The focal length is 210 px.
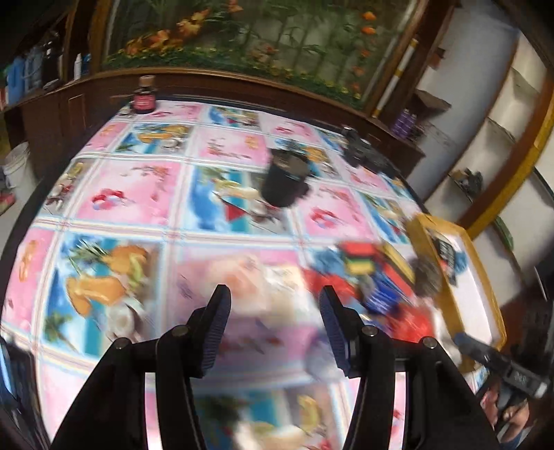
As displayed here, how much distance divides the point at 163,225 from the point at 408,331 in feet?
0.878

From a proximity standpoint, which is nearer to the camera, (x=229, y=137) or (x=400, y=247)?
(x=400, y=247)

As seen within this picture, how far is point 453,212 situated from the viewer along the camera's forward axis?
3.577 feet

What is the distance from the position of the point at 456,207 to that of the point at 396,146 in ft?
1.995

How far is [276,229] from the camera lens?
259mm

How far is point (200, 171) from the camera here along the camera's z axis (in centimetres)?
28.4

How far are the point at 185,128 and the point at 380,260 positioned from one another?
400mm

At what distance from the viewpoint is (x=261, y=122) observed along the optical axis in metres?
0.465

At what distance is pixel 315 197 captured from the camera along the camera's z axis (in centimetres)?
32.8

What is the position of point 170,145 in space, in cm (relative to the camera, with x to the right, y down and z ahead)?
(-17.3, -14.7, 30.2)

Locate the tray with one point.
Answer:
[471,298]

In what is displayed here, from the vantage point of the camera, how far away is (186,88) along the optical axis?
863mm

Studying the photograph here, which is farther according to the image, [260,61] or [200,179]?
[260,61]

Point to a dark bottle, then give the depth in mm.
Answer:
(144, 99), 330 mm

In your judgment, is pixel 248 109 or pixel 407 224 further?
pixel 248 109

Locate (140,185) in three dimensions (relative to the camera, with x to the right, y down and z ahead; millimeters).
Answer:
(-174, -64, 230)

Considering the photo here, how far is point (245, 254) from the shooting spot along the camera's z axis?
222 mm

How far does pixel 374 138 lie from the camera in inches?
50.06

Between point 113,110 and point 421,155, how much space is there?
1863mm
